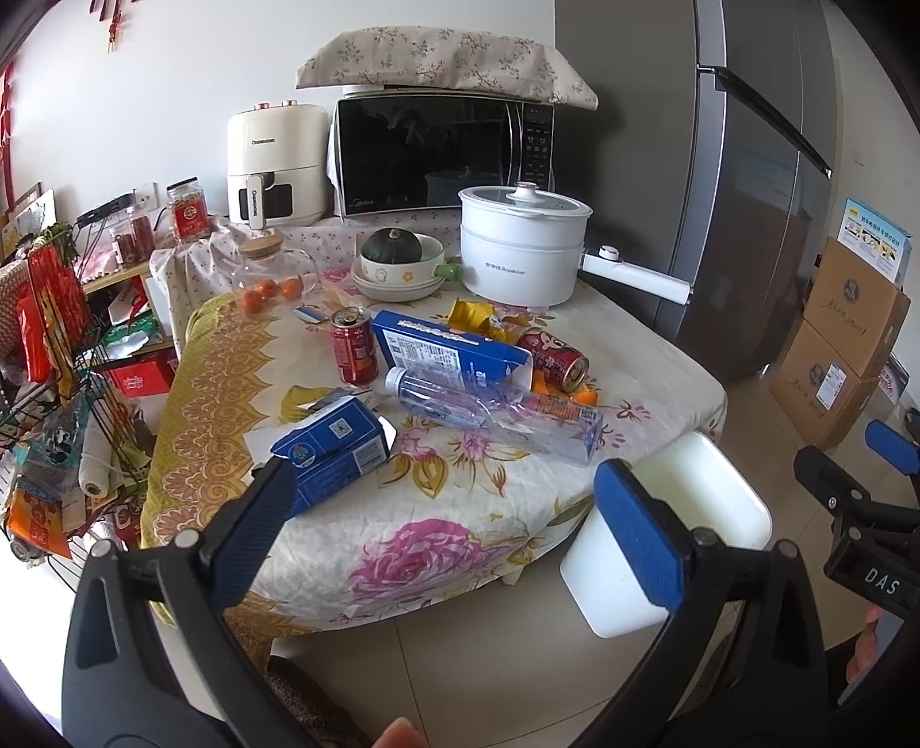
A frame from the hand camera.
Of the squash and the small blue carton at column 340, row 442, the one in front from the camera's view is the small blue carton.
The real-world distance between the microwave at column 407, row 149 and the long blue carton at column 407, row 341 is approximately 44.1 cm.
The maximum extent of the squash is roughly 10.2 cm.
